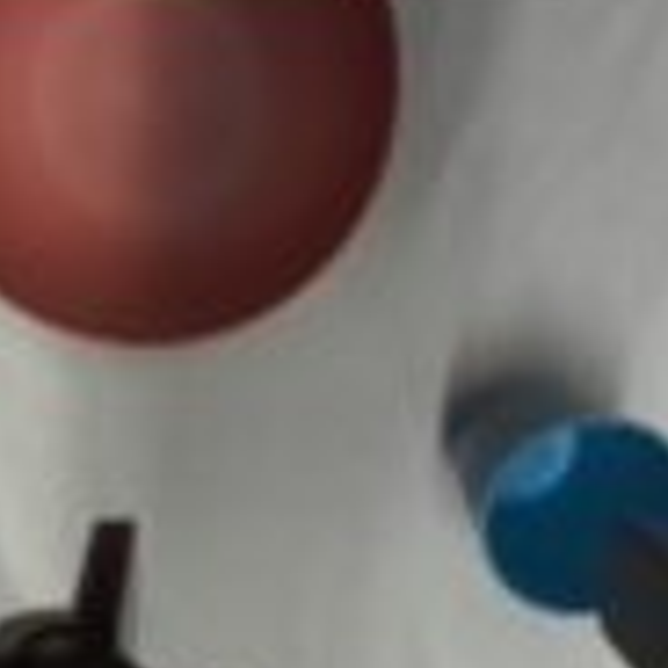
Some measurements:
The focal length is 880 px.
Operator: From this vantage point, how far off is the blue cup at 577,504?
a) 10.4 inches
b) 34.9 inches
c) 23.3 inches
d) 15.6 inches
Robot: d
Operator: The point at 257,243 and the point at 410,664: how much farther off is the second one?
a) 1.6 inches
b) 5.0 inches
c) 2.9 inches
Robot: c
Operator: Which is closest to the camera between the point at 490,613 and the pink bowl at 141,134?
a) the point at 490,613
b) the pink bowl at 141,134
Robot: b
Operator: What's the camera's distance to the point at 47,199?
a) 29.8 inches
b) 14.1 inches
Robot: b
Operator: Is the point at 461,192 less than 25 inches from the camera?
a) No
b) Yes
Robot: b
Operator: Estimate depth: the point at 664,294.
a) 16.1 inches
b) 24.3 inches
Robot: a
Operator: distance from camera to the point at 185,395?
a) 27.0 inches
b) 15.4 inches
c) 8.7 inches
d) 5.0 inches
Robot: b
